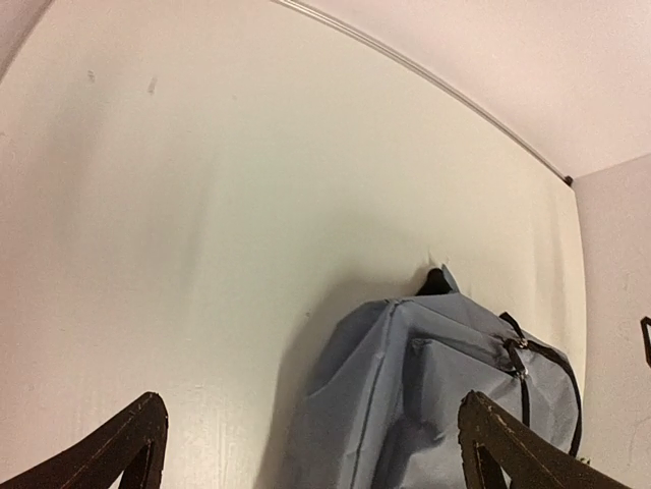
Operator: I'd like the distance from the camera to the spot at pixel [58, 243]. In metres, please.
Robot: Roughly 0.221 m
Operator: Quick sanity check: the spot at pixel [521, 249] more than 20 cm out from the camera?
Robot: Yes
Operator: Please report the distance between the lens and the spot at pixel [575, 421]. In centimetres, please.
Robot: Roughly 36.5 cm
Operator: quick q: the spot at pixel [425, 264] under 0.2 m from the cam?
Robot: No
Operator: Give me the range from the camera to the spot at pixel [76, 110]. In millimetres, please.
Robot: Roughly 243 mm
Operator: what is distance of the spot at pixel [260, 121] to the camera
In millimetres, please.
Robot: Roughly 332 mm
